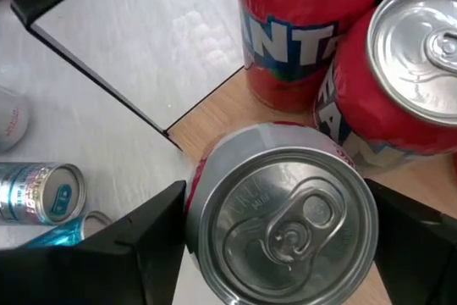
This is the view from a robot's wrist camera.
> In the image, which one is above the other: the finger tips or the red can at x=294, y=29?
The red can at x=294, y=29 appears above the finger tips in the image.
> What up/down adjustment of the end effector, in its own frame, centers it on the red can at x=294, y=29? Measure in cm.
Shift 6.4 cm up.
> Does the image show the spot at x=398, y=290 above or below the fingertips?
In the image, the spot at x=398, y=290 is below the fingertips.
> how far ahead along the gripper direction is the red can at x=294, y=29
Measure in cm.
I'd say 3.2 cm.
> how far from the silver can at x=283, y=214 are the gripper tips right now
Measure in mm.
The gap is 29 mm.
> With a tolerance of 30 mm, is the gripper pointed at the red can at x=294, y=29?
No
